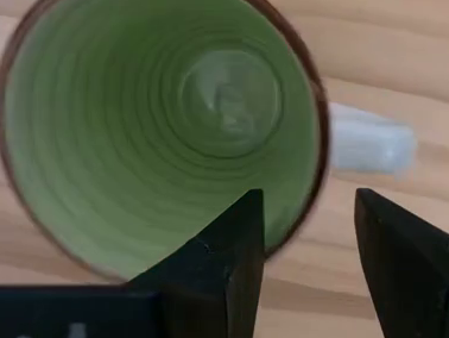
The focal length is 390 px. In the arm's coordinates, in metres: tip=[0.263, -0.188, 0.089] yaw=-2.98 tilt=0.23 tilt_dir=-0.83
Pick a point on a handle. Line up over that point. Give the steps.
Handle: at (374, 143)
Going straight down, the gripper lands at: (322, 140)
Offset right in the image ≈ 0.028 m
Offset up in the image ≈ -0.001 m
Image right, in the arm's axes = (cos(yaw), sin(yaw)) = (cos(-2.98), sin(-2.98)) = (-0.987, -0.161)
Image up, in the arm's axes = (-sin(yaw), cos(yaw)) = (0.161, -0.987)
Move = offset right × image right + offset up × image up = 0.028 × (-0.987, -0.161) + (-0.001) × (0.161, -0.987) = (-0.028, -0.004) m
New position = tip + move = (0.263, -0.188) + (-0.028, -0.004) = (0.235, -0.192) m
Distance to move = √((-0.028)² + (-0.004)²) = 0.028 m
Lined up to begin with (within 0.02 m)? 0.028 ≥ 0.02, so no
